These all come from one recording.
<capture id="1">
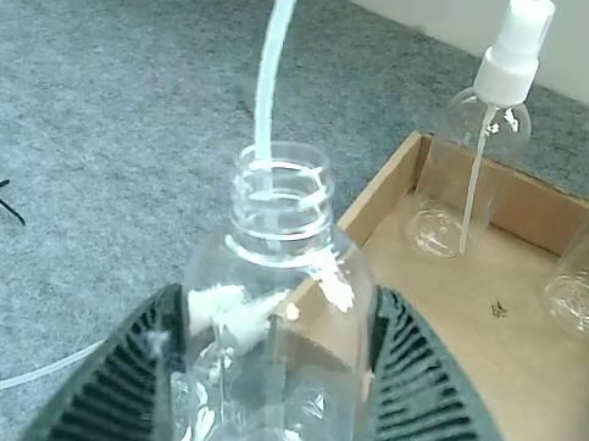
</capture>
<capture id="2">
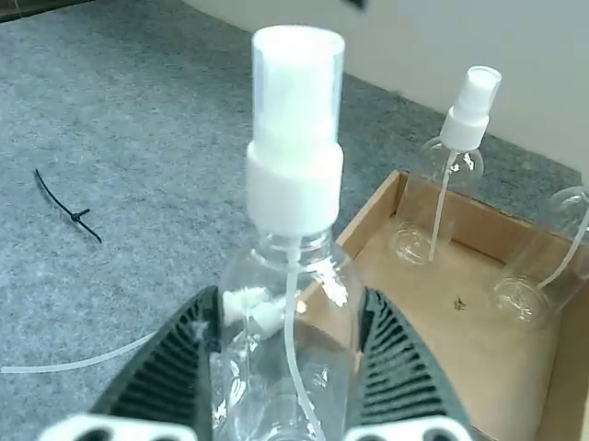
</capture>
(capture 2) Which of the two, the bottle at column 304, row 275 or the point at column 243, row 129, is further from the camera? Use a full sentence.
Seen from the camera, of the bottle at column 304, row 275 and the point at column 243, row 129 the further one is the point at column 243, row 129.

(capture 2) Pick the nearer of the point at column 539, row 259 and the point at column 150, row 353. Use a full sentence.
Comparing the point at column 539, row 259 with the point at column 150, row 353, the nearer to the camera is the point at column 150, row 353.

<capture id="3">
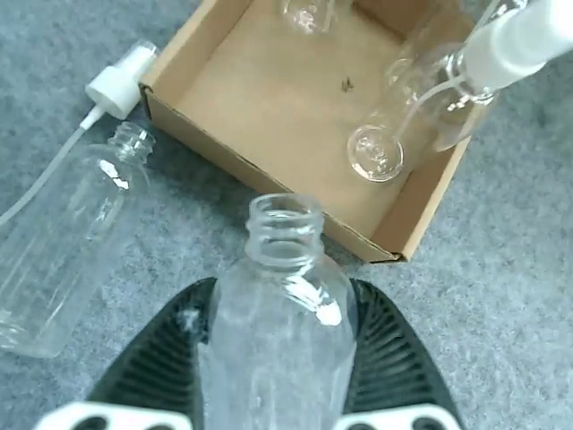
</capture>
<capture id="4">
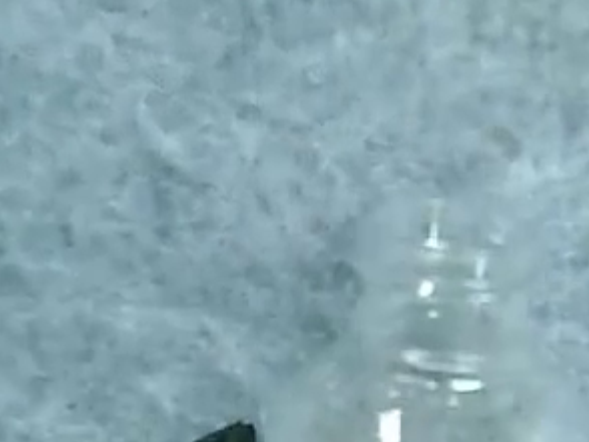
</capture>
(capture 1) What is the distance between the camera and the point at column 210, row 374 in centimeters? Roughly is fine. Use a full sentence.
Relative to the camera, the point at column 210, row 374 sits at a depth of 11 centimetres.

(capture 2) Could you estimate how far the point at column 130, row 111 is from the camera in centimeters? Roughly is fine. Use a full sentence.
The camera's distance to the point at column 130, row 111 comes out to 41 centimetres.

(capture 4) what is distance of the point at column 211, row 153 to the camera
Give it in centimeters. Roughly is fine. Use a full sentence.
The range from the camera to the point at column 211, row 153 is 11 centimetres.

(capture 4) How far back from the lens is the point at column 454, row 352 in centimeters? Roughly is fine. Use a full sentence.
The point at column 454, row 352 appears at a camera distance of 12 centimetres.

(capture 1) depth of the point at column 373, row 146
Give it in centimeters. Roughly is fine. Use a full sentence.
From the lens, the point at column 373, row 146 is about 36 centimetres away.

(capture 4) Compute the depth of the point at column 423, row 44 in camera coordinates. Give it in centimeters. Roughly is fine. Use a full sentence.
Along the camera's viewing axis, the point at column 423, row 44 is 11 centimetres out.

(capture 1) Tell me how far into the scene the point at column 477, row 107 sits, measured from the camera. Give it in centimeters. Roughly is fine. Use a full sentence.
The z-distance from the camera to the point at column 477, row 107 is 24 centimetres.

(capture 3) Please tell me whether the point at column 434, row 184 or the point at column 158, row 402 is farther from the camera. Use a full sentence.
Checking the point at column 434, row 184 against the point at column 158, row 402, the farther from the camera turns out to be the point at column 434, row 184.

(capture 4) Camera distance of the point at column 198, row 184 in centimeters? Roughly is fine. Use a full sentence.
The distance from the camera to the point at column 198, row 184 is 11 centimetres.

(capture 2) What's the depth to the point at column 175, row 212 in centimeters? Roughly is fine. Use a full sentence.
The distance between the lens and the point at column 175, row 212 is 32 centimetres.

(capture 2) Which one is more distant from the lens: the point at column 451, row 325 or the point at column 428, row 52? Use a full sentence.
Ranking the point at column 451, row 325 and the point at column 428, row 52 by depth, the farther comes out as the point at column 428, row 52.

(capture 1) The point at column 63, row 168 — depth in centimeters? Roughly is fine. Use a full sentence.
The camera's distance to the point at column 63, row 168 comes out to 33 centimetres.

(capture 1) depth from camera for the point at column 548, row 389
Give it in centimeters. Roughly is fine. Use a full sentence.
Relative to the camera, the point at column 548, row 389 sits at a depth of 26 centimetres.

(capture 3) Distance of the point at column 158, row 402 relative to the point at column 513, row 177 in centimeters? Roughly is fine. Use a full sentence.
Measured point to point, the point at column 513, row 177 and the point at column 158, row 402 are 27 centimetres apart.

